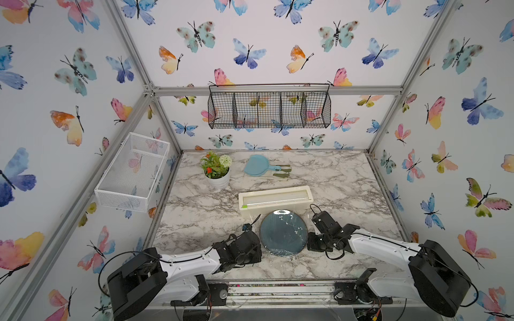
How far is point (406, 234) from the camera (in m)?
0.95
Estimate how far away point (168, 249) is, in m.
0.86
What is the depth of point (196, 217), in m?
0.96
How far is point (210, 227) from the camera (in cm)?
92.9
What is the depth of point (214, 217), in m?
0.96
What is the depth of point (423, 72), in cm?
85.7
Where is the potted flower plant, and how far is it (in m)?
(216, 168), 0.904 m
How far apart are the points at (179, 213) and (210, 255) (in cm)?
48.1
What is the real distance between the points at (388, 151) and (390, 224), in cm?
41.0
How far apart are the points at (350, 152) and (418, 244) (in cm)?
82.5
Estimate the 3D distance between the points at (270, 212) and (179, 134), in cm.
69.9
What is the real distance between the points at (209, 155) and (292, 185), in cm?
45.2
